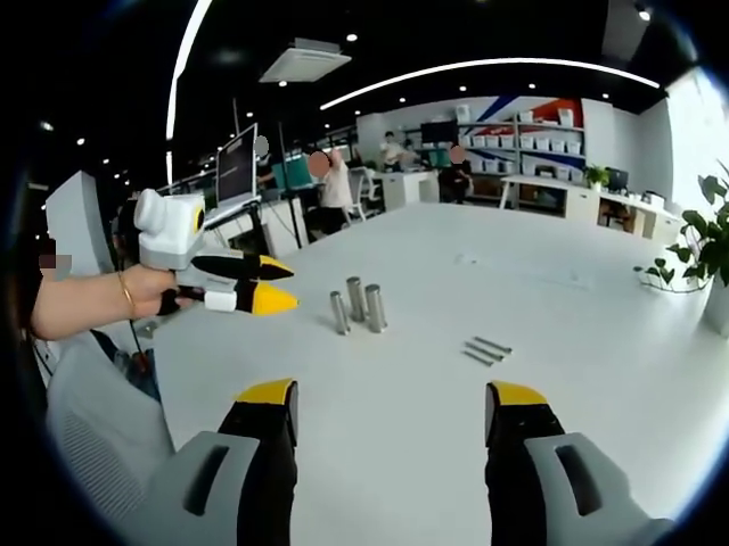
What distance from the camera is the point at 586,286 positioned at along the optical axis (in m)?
0.337

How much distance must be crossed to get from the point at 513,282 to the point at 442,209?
2.114 ft

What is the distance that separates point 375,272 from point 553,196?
4.441 meters

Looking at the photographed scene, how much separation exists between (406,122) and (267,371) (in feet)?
20.753

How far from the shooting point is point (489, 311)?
0.328 metres

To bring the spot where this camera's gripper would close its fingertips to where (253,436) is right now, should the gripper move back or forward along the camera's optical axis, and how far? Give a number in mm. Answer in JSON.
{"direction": "back", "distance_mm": 67}

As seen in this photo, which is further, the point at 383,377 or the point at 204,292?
the point at 383,377

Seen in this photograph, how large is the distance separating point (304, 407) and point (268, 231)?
209.3cm

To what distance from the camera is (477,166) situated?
4566 mm

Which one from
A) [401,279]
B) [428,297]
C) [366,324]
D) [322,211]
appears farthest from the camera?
[322,211]

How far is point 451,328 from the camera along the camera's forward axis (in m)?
0.309

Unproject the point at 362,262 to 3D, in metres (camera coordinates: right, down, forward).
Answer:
(-0.036, -0.038, 0.547)

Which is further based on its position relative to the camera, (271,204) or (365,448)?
(271,204)

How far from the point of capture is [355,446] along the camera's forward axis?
6.97 inches

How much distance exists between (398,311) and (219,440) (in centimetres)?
32.1

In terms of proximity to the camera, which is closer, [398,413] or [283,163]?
[398,413]

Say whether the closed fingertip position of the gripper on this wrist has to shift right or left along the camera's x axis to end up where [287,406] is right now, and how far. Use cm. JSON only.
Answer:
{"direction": "left", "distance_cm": 3.9}

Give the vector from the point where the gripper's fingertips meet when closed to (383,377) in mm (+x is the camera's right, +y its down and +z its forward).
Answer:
(1, 46, 125)

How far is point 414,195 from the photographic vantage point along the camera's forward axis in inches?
142.45

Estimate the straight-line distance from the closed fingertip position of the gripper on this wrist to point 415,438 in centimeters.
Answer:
10.0

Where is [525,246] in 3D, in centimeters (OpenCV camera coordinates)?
(37.3, -8.3, 53.2)

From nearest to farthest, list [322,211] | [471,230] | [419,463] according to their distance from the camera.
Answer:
[419,463], [471,230], [322,211]

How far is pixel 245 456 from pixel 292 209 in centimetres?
200.5

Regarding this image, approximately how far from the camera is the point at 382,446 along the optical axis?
175 millimetres

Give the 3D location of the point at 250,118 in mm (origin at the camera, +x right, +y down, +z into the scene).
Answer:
(-2625, -3264, 3617)

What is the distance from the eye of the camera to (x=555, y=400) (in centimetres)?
17.4

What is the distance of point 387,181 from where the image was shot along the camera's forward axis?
140.89 inches
